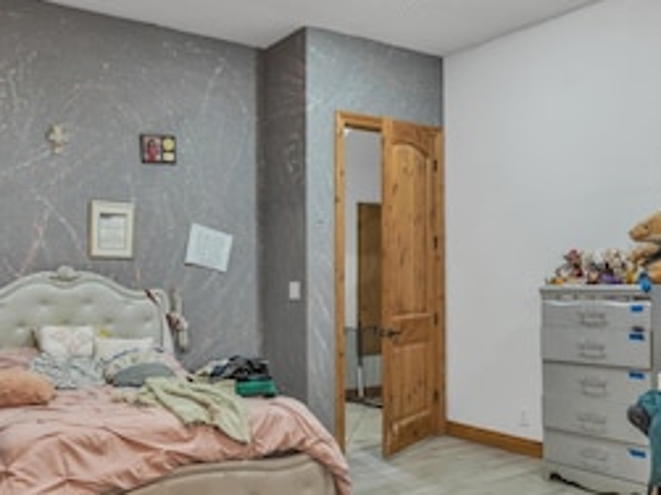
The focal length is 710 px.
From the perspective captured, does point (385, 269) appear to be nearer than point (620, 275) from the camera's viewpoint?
No

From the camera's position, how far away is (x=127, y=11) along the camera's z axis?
495cm

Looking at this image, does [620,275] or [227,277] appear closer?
[620,275]

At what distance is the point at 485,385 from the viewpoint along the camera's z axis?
5.43m

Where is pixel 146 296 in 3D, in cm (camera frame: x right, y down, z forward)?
(-128, 36, 485)

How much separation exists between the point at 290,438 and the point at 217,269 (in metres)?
2.39

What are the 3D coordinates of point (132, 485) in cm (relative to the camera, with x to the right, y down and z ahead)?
(-78, 94, 268)

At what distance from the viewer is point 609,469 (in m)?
4.10

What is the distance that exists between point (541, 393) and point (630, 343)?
3.17ft

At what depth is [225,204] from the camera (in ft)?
17.7

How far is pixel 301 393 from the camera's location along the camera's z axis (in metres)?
5.04

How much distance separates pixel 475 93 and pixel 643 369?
103 inches

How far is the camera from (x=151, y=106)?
202 inches

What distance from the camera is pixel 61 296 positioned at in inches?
180

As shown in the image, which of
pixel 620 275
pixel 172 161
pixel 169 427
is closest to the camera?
pixel 169 427

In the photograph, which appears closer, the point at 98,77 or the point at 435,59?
the point at 98,77

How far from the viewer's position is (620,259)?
442 centimetres

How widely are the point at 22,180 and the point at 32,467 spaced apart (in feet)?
8.44

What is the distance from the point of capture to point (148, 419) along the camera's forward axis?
2.88 m

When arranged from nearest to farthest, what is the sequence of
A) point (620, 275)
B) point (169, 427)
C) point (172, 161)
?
point (169, 427) → point (620, 275) → point (172, 161)

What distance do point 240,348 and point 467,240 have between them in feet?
6.48

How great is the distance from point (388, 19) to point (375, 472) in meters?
3.13

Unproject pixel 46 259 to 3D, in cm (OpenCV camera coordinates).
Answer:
(-188, 10, 464)
